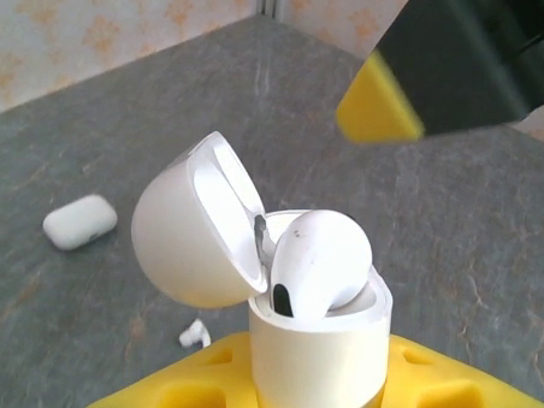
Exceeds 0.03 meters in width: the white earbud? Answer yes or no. no
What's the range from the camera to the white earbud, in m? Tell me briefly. About 0.068 meters from the camera.
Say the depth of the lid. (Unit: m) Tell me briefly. About 0.058 meters.
